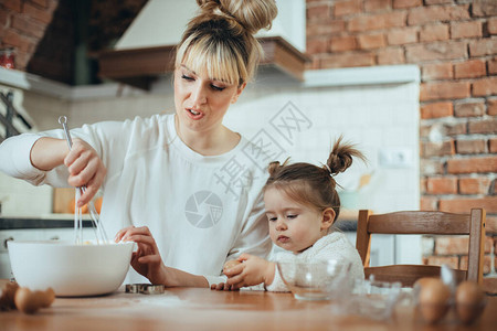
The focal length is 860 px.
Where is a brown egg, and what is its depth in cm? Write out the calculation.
Pixel: (433, 299)
Edges: (433, 278), (433, 322)
Apparent size = 322 - 278 = 44 px
Physical size ≈ 6.6 cm
Distance from the camera = focal length × physical size / apparent size = 860 × 6.6 / 44 = 129.0 cm
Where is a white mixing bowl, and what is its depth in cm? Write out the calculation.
Pixel: (70, 266)
Edges: (10, 263), (127, 269)
Apparent size = √((127 - 10)² + (269 - 263)²) = 117 px
Physical size ≈ 19.9 cm
Distance from the camera = focal length × physical size / apparent size = 860 × 19.9 / 117 = 146.3 cm
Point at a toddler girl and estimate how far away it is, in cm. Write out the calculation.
Pixel: (299, 222)
Edges: (256, 288), (350, 145)
Apparent size = √((350 - 256)² + (288 - 145)²) = 171 px
Physical size ≈ 39.8 cm
Distance from the camera = focal length × physical size / apparent size = 860 × 39.8 / 171 = 200.2 cm
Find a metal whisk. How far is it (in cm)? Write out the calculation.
Pixel: (91, 204)
Edges: (61, 116), (97, 243)
Apparent size = √((97 - 61)² + (243 - 116)²) = 132 px
Physical size ≈ 27.6 cm
Distance from the camera = focal length × physical size / apparent size = 860 × 27.6 / 132 = 179.8 cm
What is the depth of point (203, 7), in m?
2.12
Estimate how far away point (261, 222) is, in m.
2.09
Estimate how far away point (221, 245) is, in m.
2.05
